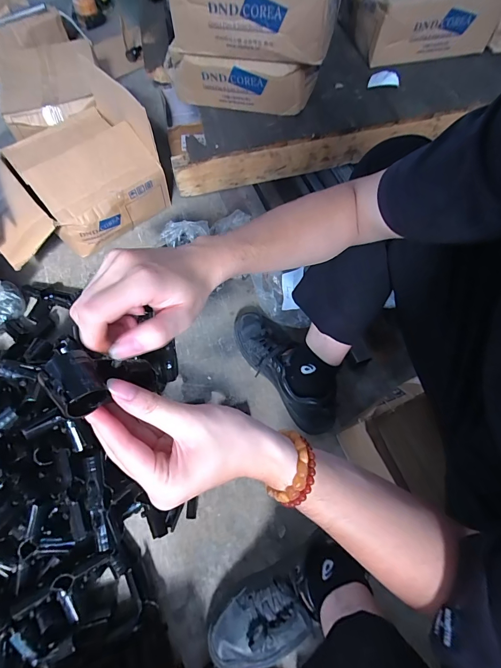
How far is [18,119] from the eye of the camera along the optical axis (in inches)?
35.17

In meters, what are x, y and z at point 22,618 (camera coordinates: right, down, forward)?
(-0.317, 0.390, 0.496)

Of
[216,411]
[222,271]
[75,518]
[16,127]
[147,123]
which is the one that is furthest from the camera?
[16,127]

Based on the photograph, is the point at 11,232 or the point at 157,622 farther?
the point at 11,232

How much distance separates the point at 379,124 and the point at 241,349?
638 millimetres

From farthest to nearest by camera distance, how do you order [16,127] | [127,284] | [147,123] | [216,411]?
[16,127] > [147,123] > [216,411] > [127,284]

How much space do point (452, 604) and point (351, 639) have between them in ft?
0.448

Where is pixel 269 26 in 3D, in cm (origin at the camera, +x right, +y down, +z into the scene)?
(3.7, -61.1, 63.7)

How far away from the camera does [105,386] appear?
0.224 meters

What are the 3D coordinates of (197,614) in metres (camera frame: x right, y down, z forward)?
(-0.085, 0.427, 0.565)

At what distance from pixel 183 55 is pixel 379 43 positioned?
524 millimetres

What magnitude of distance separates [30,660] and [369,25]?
4.703 feet

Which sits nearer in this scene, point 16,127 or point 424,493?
point 424,493

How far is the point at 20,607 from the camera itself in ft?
1.601

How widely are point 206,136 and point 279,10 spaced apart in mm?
263

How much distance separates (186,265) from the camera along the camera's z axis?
27.3 centimetres

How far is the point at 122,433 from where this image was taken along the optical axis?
9.22 inches

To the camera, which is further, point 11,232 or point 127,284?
point 11,232

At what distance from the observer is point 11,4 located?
1.265 metres

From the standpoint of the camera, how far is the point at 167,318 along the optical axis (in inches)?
9.76

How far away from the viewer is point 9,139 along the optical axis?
0.971m

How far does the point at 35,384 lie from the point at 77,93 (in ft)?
2.858

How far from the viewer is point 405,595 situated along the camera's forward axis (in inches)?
11.91
